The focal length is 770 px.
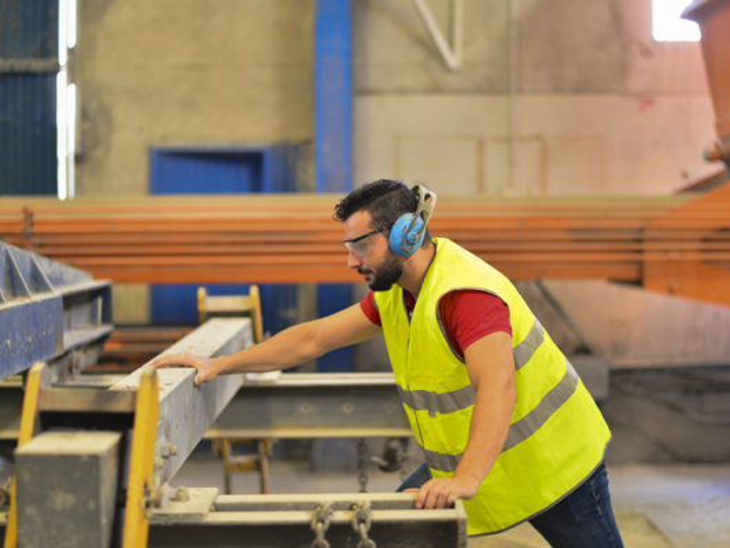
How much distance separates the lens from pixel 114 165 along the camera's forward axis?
6.35m

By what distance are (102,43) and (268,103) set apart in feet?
4.71

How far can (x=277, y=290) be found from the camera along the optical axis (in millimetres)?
6301

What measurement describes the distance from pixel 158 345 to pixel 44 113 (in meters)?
2.75

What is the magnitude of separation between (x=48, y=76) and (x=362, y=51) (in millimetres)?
2575

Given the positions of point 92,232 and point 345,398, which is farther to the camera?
point 92,232

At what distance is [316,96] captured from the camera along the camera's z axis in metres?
6.06

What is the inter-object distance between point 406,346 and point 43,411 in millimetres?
912

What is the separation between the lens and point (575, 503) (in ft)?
6.52

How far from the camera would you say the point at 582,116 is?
6.38 meters

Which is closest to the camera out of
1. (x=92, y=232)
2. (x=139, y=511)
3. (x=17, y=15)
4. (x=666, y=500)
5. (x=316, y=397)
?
(x=139, y=511)

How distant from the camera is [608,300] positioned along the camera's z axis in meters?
6.40

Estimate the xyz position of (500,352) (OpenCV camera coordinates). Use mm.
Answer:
(292, 169, 1669)

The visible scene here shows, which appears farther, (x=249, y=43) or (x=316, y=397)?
(x=249, y=43)

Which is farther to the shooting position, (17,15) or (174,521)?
(17,15)

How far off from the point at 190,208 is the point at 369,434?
2033mm

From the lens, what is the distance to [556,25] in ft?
20.9

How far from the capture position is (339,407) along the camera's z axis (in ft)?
10.1

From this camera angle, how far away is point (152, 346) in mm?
4612

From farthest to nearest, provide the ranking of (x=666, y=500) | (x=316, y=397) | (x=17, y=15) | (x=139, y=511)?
1. (x=17, y=15)
2. (x=666, y=500)
3. (x=316, y=397)
4. (x=139, y=511)

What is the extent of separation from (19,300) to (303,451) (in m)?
3.91

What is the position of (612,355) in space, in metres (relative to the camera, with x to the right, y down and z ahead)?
(2.05, 0.67, 6.39)

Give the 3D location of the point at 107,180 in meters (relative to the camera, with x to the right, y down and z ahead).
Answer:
(-2.11, -0.77, 6.35)
